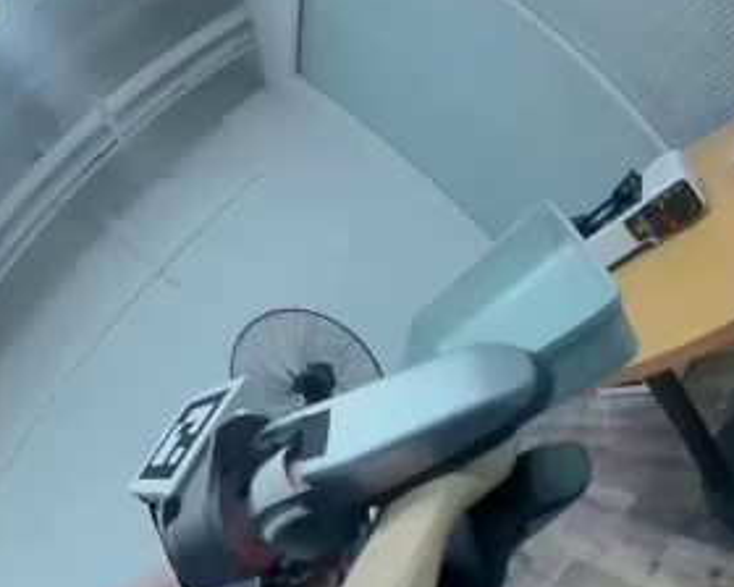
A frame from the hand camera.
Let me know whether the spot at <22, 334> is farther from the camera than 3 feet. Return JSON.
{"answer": true}
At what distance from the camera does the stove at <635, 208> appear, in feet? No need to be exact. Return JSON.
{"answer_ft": 2}
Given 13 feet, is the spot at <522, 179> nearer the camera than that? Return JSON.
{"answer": true}
